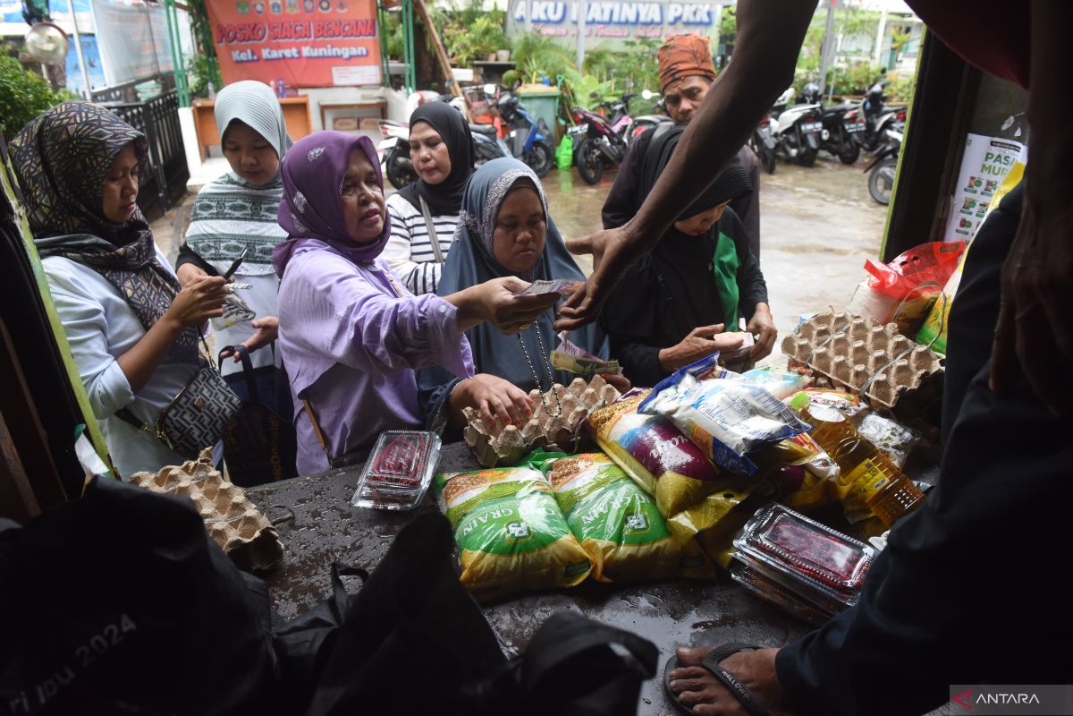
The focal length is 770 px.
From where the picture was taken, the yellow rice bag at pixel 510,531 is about 1.1m away.
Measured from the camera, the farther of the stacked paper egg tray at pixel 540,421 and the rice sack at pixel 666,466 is the stacked paper egg tray.
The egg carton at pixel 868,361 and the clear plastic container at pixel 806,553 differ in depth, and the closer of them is the clear plastic container.
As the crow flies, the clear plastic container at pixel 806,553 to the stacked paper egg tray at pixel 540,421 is 0.5m.
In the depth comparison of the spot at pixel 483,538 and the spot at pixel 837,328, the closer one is the spot at pixel 483,538.
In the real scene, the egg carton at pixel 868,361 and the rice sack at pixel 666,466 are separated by 0.6m, point to point.
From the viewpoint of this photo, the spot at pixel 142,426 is 1.7m away.
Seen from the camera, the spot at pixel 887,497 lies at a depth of 1.2m.
